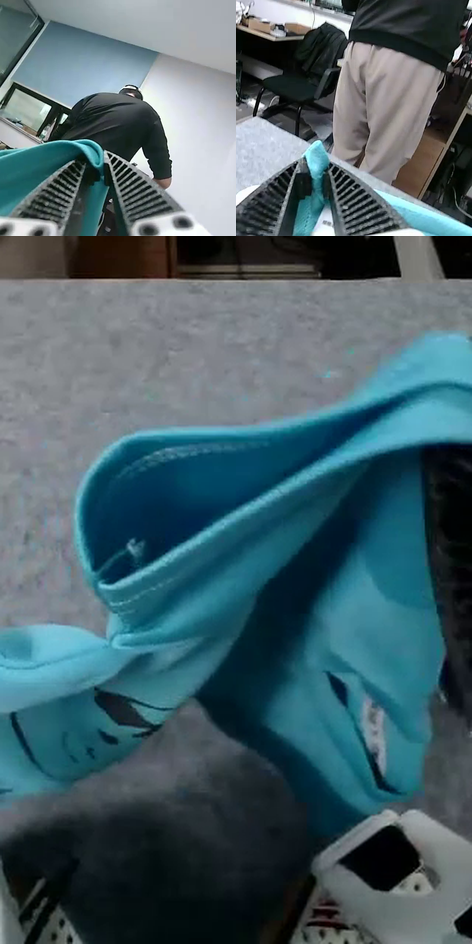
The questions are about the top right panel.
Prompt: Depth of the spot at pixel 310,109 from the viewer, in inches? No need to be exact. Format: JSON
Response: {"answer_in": 92}

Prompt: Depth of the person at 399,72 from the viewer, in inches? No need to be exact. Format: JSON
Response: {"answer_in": 27}

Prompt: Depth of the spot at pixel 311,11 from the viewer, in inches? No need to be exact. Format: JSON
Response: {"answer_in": 82}

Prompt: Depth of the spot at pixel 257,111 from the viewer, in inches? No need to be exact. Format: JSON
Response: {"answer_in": 79}

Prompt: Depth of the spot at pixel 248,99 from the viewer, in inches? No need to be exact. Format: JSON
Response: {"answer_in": 93}

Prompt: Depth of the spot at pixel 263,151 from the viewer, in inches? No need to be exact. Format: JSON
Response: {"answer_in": 26}

